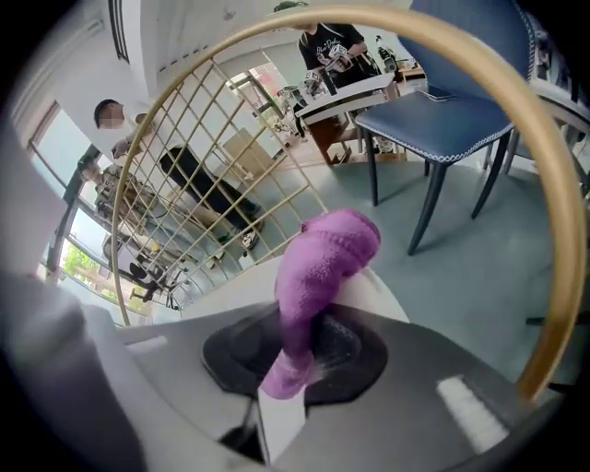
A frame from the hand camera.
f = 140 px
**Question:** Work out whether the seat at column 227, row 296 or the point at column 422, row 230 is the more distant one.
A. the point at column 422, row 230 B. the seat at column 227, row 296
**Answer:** A.

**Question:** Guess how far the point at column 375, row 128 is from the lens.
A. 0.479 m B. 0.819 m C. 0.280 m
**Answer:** C.

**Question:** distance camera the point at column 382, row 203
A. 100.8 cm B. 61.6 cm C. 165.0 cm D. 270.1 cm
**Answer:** B.

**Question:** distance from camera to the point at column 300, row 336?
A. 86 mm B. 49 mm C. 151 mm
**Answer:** A.

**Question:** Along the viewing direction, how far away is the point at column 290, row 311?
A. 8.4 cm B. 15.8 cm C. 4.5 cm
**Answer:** A.

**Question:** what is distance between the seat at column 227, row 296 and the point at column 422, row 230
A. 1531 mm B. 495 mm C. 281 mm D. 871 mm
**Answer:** B.

